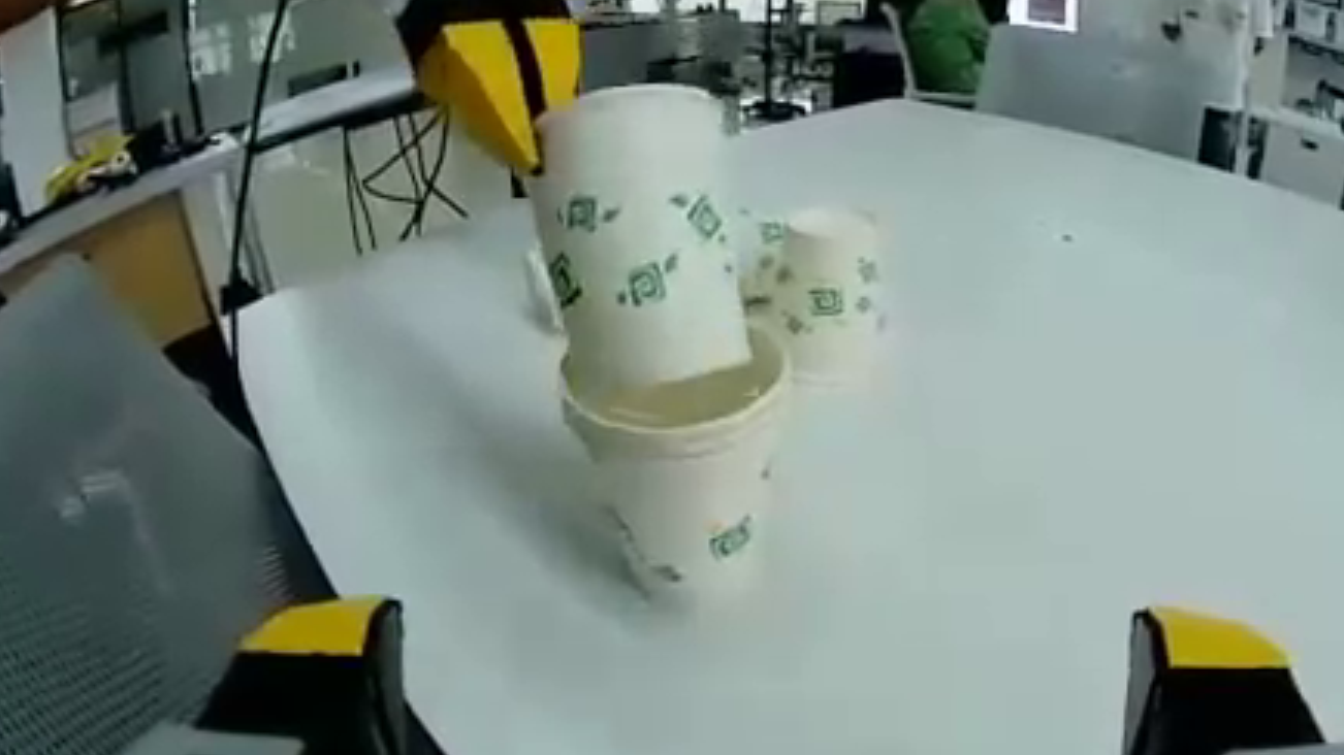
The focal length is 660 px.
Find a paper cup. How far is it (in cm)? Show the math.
Location: (630, 202)
Edge pixels: (617, 91), (656, 386)
Span in pixels = √((656 - 617)² + (386 - 91)²) = 298 px
True span ≈ 8.7 cm
Distance from the camera = focal length · true span / span in pixels = 660 · 8.7 / 298 = 19.3 cm
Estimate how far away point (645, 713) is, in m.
0.18
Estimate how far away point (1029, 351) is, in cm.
39.0
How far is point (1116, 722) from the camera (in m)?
0.17
